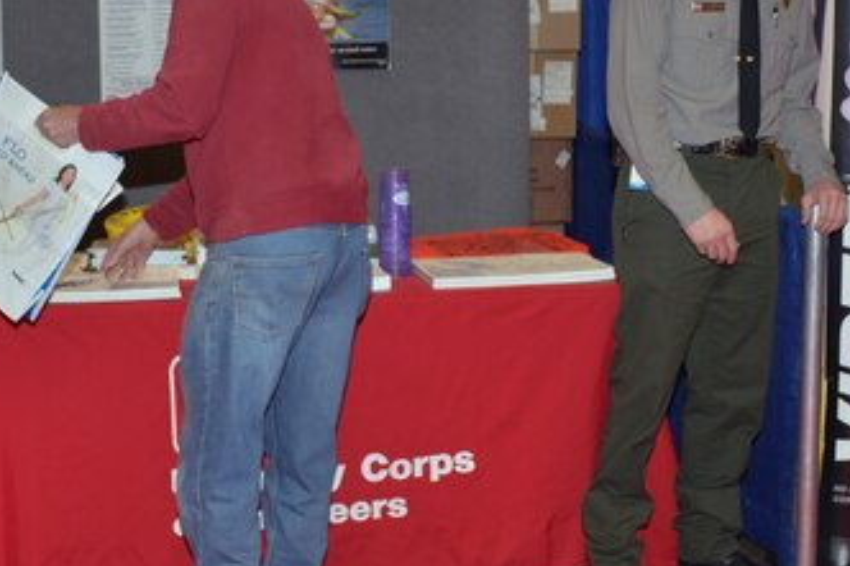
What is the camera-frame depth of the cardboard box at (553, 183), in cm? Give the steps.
Edges: (551, 139), (551, 227)
True size across the line of sight ≈ 31.4 cm
Size in pixels = 227 − 139 = 88 px
Focal length ≈ 1640 px
Depth = focal length × true size ÷ size in pixels = 1640 × 31.4 ÷ 88 = 585.2 cm
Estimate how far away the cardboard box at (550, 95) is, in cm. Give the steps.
Edges: (554, 51), (551, 138)
True size across the line of sight ≈ 30.7 cm
Size in pixels = √((554 − 551)² + (138 − 51)²) = 87 px
Depth = focal length × true size ÷ size in pixels = 1640 × 30.7 ÷ 87 = 578.7 cm
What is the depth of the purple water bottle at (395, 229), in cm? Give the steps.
Edges: (394, 167), (394, 278)
True size across the line of sight ≈ 25.9 cm
Size in pixels = 278 − 167 = 111 px
Depth = focal length × true size ÷ size in pixels = 1640 × 25.9 ÷ 111 = 382.7 cm
